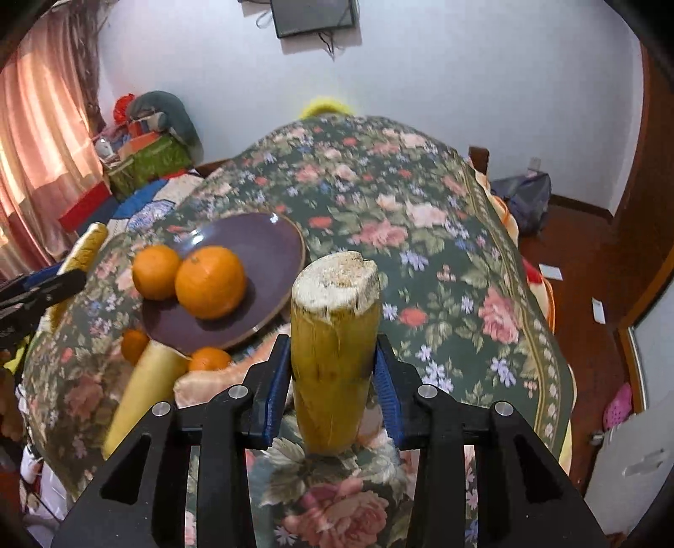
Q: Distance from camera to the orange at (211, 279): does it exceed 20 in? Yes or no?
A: No
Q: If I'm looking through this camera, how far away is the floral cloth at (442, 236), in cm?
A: Approx. 28 cm
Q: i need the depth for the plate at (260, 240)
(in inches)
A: Approx. 11 in
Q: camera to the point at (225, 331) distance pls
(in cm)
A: Approx. 21 cm
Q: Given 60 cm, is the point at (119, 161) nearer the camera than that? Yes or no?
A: No
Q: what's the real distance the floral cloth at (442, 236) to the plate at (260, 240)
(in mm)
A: Approx. 209 mm
